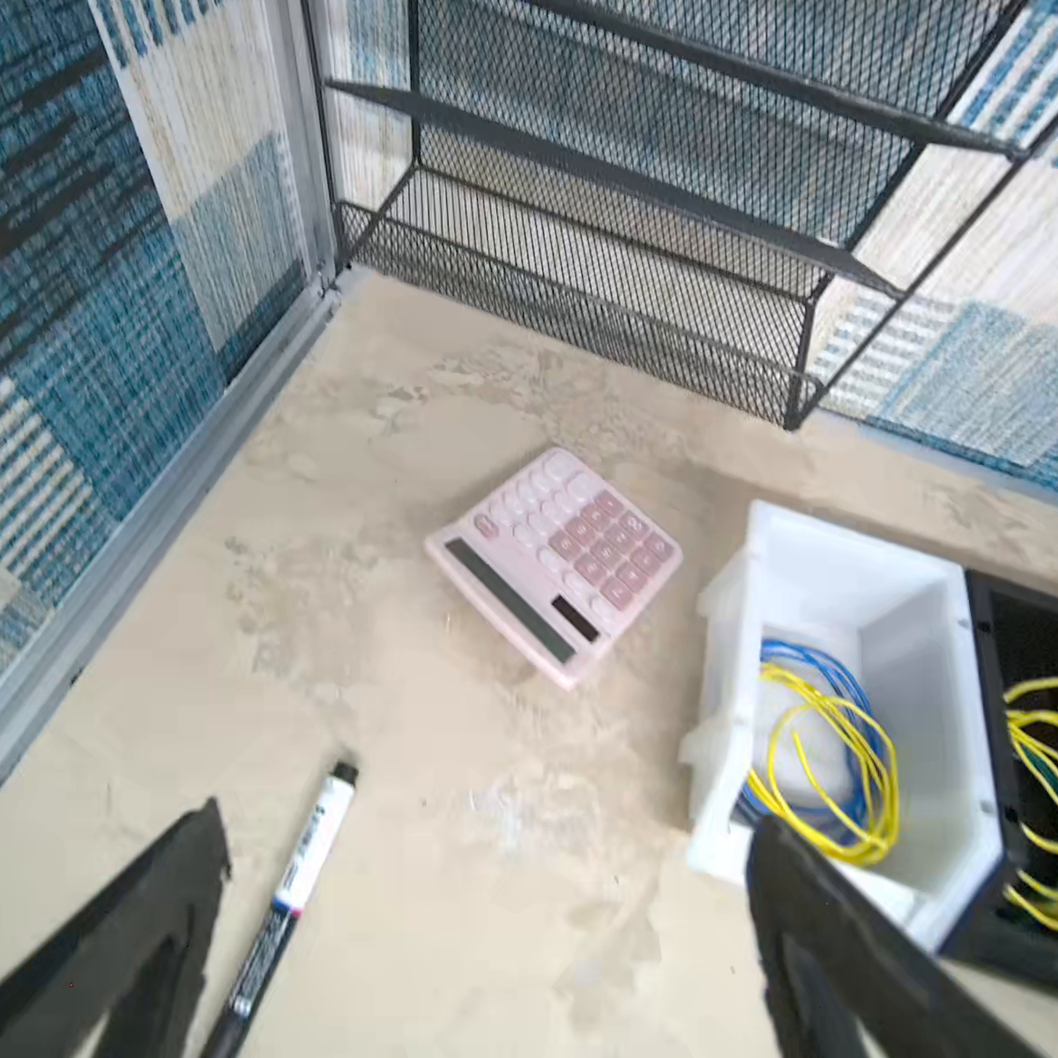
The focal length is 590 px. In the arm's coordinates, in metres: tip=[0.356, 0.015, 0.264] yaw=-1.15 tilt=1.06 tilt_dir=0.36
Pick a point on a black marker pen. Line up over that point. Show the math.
Black marker pen: pixel (296, 881)
Spot straight below the gripper: (427, 912)
Gap right in the picture ≈ -0.065 m
Gap up in the picture ≈ 0.012 m
Picture right, in the arm's axes = (cos(yaw), sin(yaw)) = (cos(-1.15), sin(-1.15)) = (0.408, -0.913)
Picture up, in the arm's axes = (-sin(yaw), cos(yaw)) = (0.913, 0.408)
Move = gap right * picture right + gap up * picture up = -0.065 * (0.408, -0.913) + 0.012 * (0.913, 0.408) = (-0.016, 0.064) m
Target = tip + move = (0.356, 0.015) + (-0.016, 0.064) = (0.340, 0.079) m
Distance to move = sqrt((-0.016)^2 + 0.064^2) = 0.066 m
Already lined up (within 0.02 m)? 0.066 >= 0.02, so no
